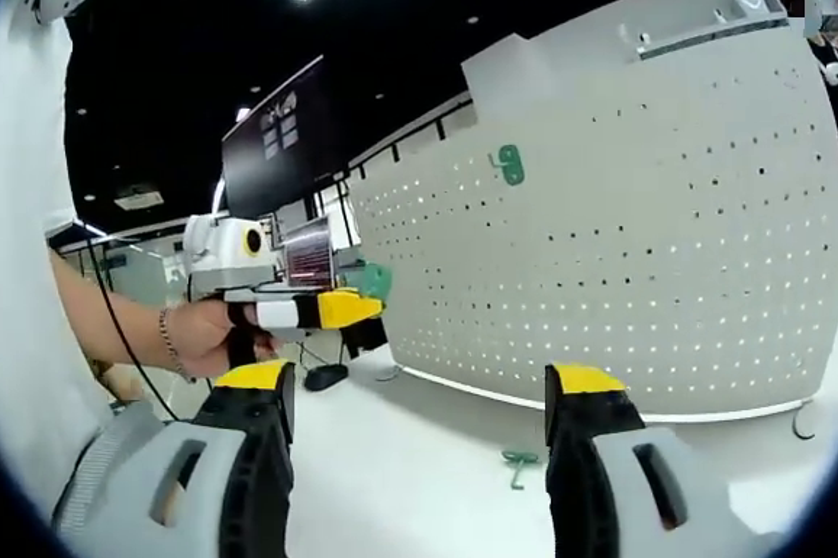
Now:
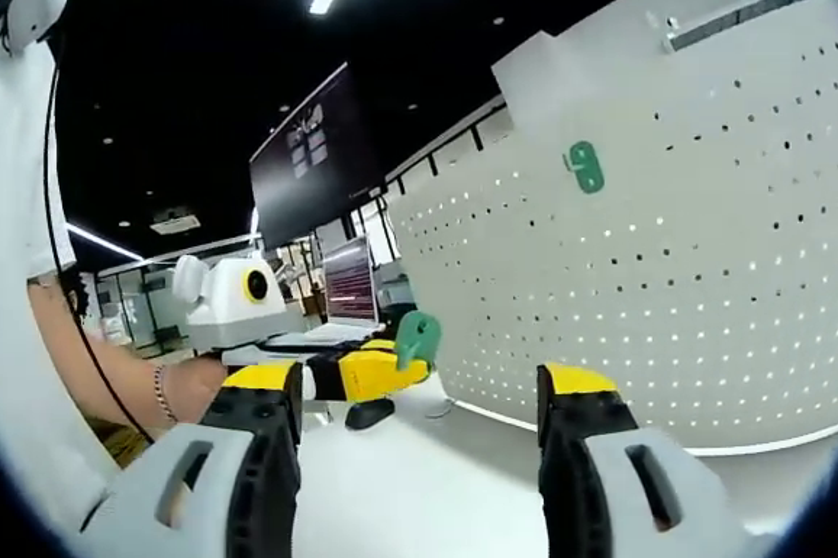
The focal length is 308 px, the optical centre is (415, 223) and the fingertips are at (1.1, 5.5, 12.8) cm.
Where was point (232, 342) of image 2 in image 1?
[233, 284]
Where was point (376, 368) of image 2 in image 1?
[345, 302]
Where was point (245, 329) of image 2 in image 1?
[244, 275]
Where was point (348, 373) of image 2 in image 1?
[325, 304]
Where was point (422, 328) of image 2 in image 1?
[374, 276]
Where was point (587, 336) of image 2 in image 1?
[528, 303]
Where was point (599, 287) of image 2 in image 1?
[538, 261]
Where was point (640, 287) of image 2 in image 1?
[574, 262]
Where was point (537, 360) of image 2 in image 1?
[481, 325]
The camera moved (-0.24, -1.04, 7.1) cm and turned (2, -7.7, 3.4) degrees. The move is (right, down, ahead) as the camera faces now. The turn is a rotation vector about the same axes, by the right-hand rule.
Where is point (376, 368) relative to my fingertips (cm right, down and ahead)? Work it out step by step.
Match in image 1: (345, 302)
Lens distortion: too large to triangulate
Depth ≈ 16.3 cm
Right of the camera ≈ -2.2 cm
Down from the camera ≈ 8.4 cm
From the fingertips = (right, down, depth) − fingertips = (-2.2, 8.4, 16.3) − (1.1, 5.5, 12.8) = (-3.3, 2.9, 3.5) cm
Would closing now pinch that exact spot? no
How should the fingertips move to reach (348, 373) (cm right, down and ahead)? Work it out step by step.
Match in image 1: (325, 304)
Lens distortion: too large to triangulate
Depth ≈ 15.8 cm
Right of the camera ≈ -3.8 cm
Down from the camera ≈ 8.6 cm
From the fingertips = (right, down, depth) − fingertips = (-3.8, 8.6, 15.8) − (1.1, 5.5, 12.8) = (-4.9, 3.1, 3.0) cm
Would closing now pinch that exact spot? no
